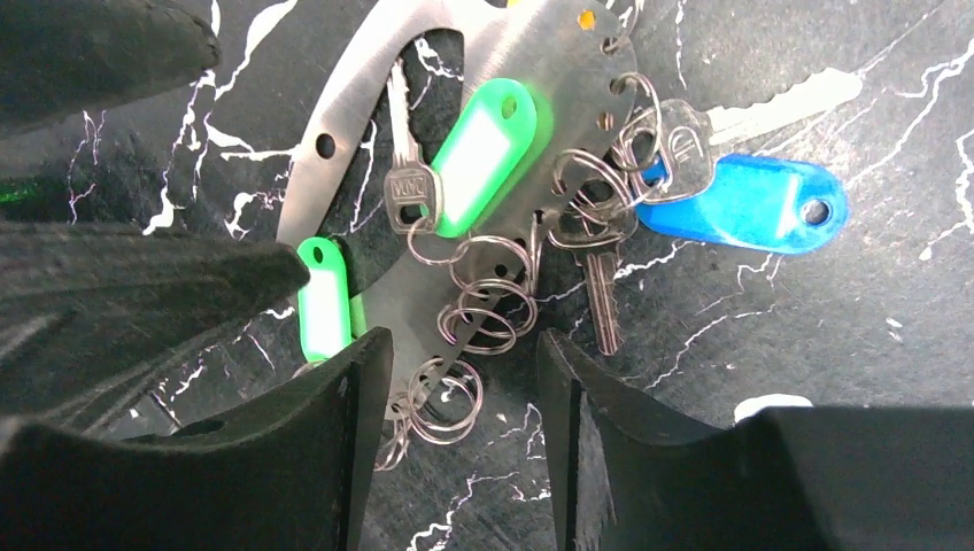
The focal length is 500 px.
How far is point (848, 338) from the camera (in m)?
0.13
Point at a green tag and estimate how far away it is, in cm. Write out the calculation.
Position in the image: (492, 134)
Opposite edges: (442, 214), (523, 85)
Size in pixels = sqrt((523 - 442)**2 + (214 - 85)**2) = 152 px
True size ~ 4.1 cm
Depth = focal length * true size / size in pixels = 500 * 4.1 / 152 = 13.5 cm
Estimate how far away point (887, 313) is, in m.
0.12
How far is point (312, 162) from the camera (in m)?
0.16
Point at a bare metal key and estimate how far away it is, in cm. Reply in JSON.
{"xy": [410, 186], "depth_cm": 14.8}
